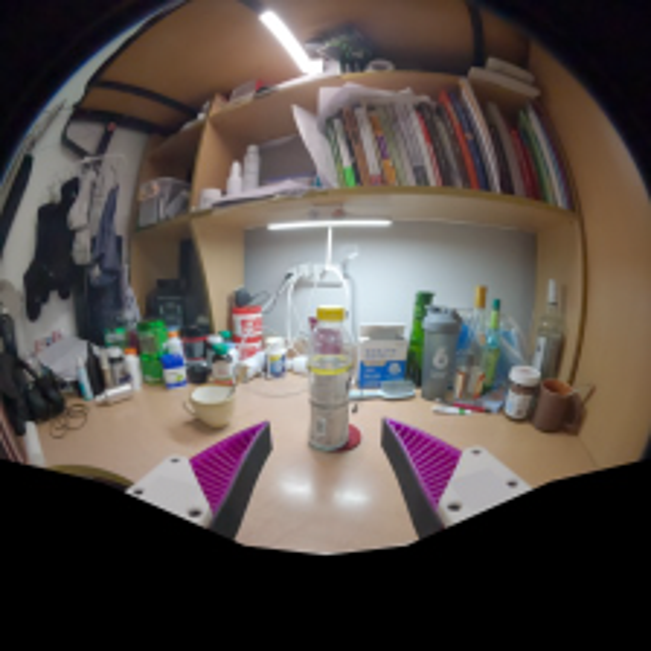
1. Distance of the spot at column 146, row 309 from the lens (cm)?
79.1 centimeters
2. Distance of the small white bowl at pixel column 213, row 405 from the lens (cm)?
39.9 centimeters
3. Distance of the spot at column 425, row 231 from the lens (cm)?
77.7 centimeters
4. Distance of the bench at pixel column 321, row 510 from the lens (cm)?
25.8 centimeters
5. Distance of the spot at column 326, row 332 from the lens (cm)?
34.9 centimeters
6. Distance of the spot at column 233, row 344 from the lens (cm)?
76.6 centimeters
